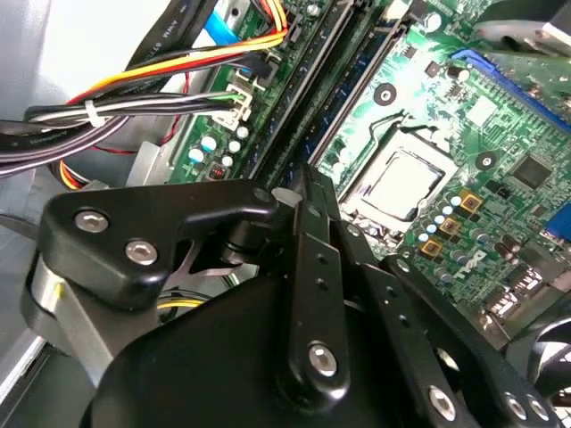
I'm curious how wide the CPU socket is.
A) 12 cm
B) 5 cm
B) 5 cm
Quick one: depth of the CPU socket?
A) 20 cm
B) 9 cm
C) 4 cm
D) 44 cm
A) 20 cm
